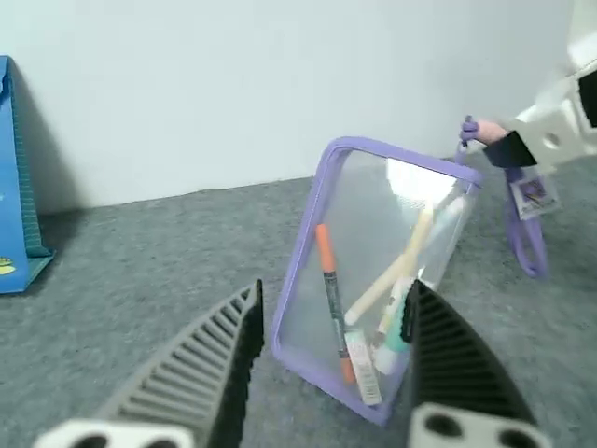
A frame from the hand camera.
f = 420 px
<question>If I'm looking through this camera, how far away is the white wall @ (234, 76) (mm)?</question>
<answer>roughly 526 mm</answer>
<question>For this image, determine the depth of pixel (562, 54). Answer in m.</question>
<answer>roughly 0.564 m</answer>
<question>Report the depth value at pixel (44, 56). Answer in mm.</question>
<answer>roughly 485 mm</answer>
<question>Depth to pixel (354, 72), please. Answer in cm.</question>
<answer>roughly 54.1 cm</answer>
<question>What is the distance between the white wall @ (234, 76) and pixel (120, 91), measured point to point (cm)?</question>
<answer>roughly 14.1 cm</answer>
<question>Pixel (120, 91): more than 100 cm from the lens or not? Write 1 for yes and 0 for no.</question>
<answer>0</answer>
